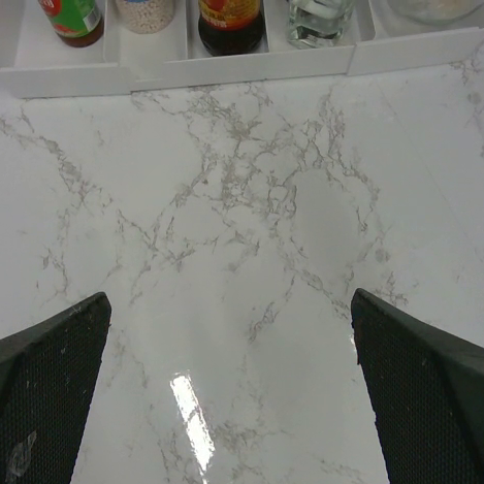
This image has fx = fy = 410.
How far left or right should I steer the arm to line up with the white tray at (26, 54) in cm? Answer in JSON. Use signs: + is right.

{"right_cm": -22.4}

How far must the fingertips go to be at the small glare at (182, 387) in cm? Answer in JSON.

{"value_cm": 21.7}

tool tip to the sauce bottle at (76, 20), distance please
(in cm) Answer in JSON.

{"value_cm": 38.9}

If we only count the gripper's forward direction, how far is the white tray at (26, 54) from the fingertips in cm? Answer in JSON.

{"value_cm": 36.4}

